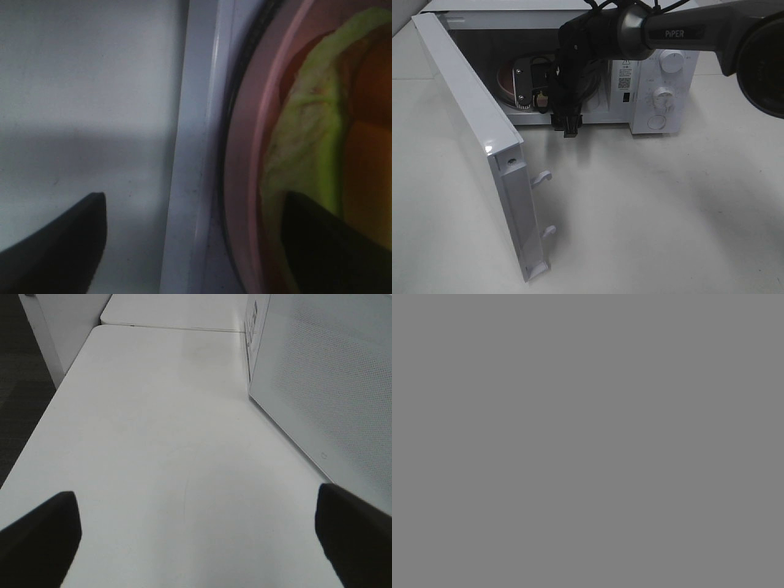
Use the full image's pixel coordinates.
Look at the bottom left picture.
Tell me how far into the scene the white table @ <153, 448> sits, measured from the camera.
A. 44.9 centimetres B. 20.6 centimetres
A.
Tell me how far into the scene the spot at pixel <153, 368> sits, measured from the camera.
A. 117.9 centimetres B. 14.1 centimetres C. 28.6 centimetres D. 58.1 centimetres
D.
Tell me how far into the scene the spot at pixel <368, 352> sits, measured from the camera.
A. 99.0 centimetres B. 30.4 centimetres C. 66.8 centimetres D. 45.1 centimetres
B.
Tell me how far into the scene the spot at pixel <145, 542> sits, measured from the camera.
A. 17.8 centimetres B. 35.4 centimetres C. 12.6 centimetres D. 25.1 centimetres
B.
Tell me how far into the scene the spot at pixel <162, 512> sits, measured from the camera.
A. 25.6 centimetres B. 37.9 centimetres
B.
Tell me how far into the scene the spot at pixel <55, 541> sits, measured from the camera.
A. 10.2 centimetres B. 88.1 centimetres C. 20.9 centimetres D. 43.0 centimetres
A.
